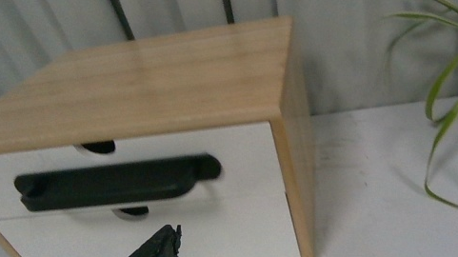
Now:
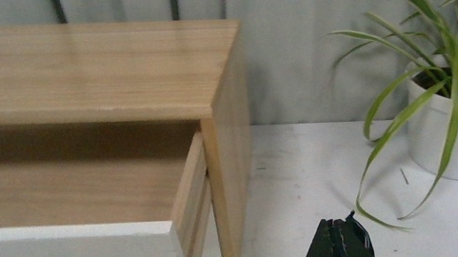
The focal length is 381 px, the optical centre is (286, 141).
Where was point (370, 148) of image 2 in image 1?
[435, 130]
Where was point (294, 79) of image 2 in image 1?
[350, 66]
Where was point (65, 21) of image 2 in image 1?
[132, 37]
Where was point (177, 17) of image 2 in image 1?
[232, 20]
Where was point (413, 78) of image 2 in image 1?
out of view
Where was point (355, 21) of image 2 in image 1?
[408, 1]
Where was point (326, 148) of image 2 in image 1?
[387, 132]
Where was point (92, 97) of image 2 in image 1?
[171, 109]
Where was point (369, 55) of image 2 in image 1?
[426, 34]
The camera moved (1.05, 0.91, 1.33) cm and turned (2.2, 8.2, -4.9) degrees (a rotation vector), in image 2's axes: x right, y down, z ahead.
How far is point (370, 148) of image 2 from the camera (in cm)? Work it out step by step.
Match in image 1: (435, 130)
Lens distortion: small
Corrected for the turn = (435, 130) rotated by (-2.2, -8.2, 4.9) degrees = (375, 155)
Parallax in y = 155 − 148 = 7 px, too small to triangulate
Depth ≈ 61.3 cm
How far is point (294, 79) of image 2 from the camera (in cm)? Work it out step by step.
Match in image 1: (350, 66)
Lens distortion: small
Corrected for the turn = (350, 66) rotated by (-2.2, -8.2, 4.9) degrees = (300, 85)
Parallax in x = 300 − 294 = 6 px, too small to triangulate
Depth ≈ 62.6 cm
